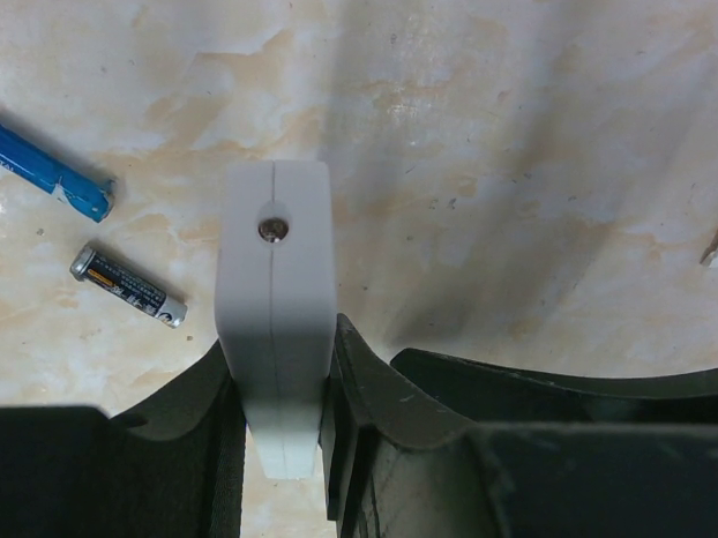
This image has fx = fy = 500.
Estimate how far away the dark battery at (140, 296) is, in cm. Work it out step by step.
Physical span ≈ 4.2 cm
Opposite edges: (75, 257), (181, 322)
Apparent span = √((181 − 75)² + (322 − 257)²) = 124 px
Depth = focal length × physical span / apparent span = 500 × 4.2 / 124 = 16.9 cm
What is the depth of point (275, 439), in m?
0.134
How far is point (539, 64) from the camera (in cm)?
15.7
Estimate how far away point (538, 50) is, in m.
0.155
